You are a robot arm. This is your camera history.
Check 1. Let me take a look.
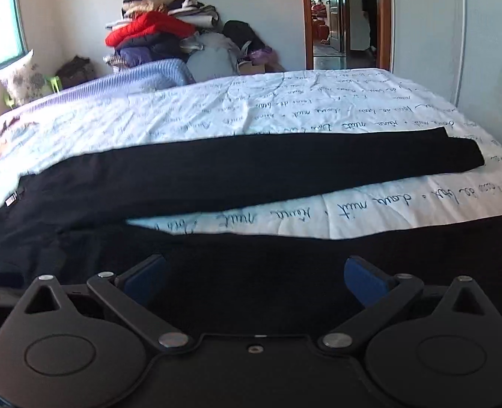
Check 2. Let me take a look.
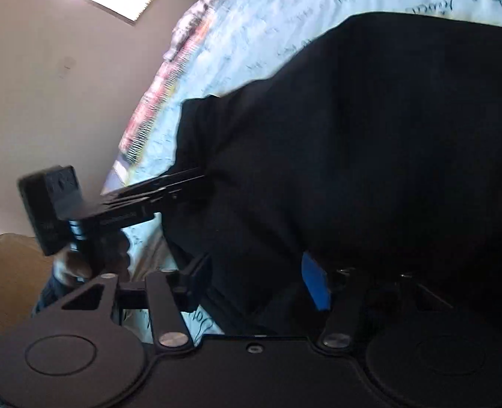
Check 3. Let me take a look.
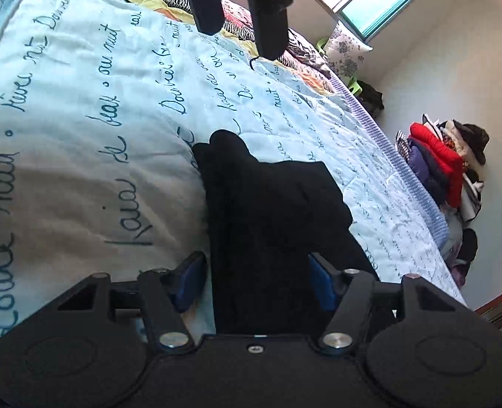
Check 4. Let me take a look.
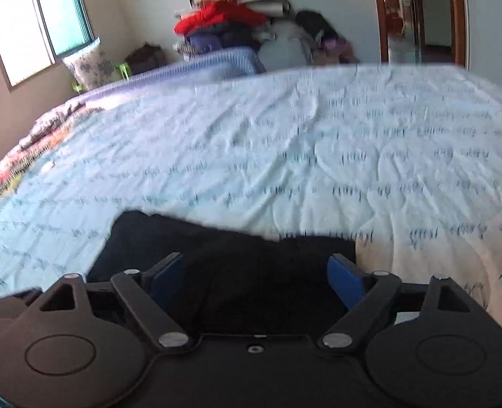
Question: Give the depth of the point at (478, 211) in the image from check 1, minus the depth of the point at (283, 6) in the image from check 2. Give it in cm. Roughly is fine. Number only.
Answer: -11

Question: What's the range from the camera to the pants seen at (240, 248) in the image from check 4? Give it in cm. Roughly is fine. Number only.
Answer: 21

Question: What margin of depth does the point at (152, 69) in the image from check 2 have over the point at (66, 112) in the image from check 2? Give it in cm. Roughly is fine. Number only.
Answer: 26

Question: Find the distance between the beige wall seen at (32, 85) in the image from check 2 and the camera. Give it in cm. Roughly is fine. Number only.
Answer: 147

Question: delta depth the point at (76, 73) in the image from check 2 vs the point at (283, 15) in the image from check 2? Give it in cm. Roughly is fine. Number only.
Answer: 132

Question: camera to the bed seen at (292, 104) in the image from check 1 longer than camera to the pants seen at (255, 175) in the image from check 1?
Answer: yes

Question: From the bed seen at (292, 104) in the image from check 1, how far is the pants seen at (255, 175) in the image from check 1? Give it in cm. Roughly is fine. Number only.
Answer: 27

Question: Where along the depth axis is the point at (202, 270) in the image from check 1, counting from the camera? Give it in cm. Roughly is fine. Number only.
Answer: 22

